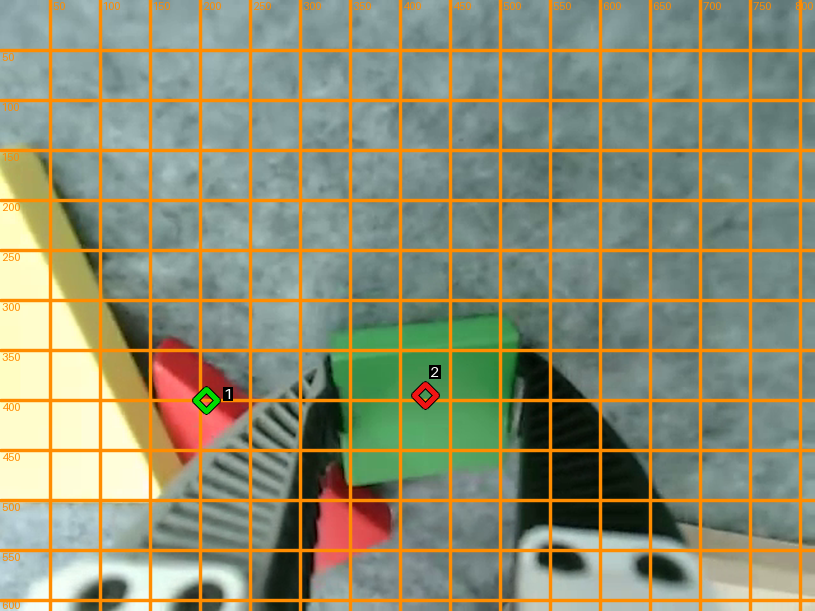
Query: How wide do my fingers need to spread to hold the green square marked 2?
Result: 3.5 cm.
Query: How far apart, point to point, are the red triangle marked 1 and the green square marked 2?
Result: 4.4 cm.
